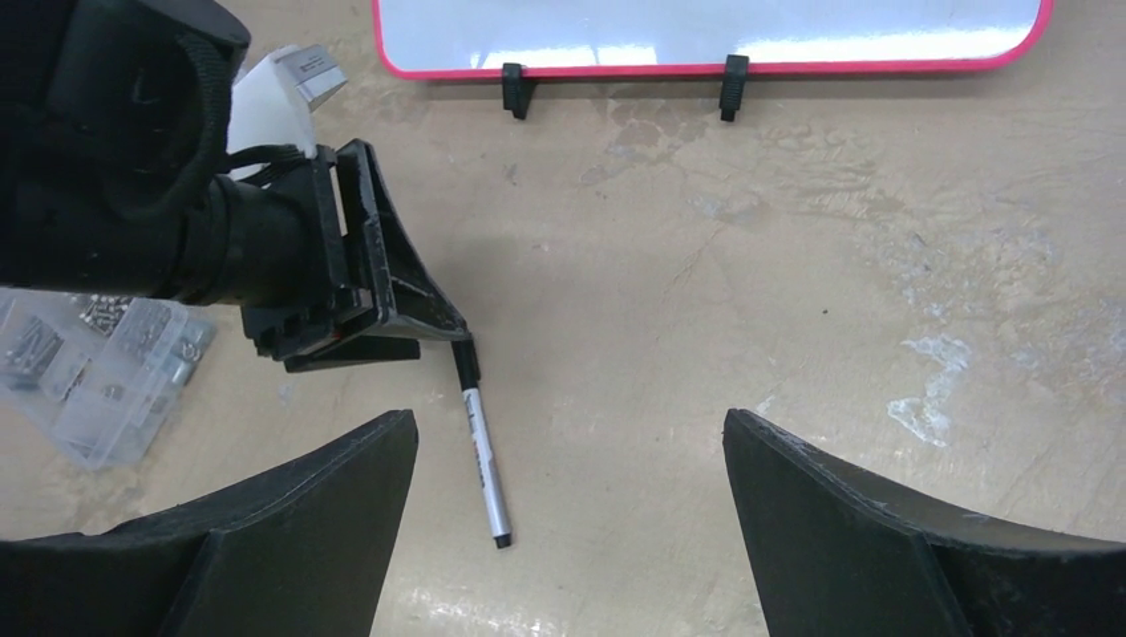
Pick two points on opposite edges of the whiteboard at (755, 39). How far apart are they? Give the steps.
Actual size ≈ 41.3 cm
Edges: (376, 39), (1035, 39)
Size in pixels = 1035 - 376 = 659 px
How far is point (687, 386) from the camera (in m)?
0.344
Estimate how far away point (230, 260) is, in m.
0.239
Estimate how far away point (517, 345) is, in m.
0.381
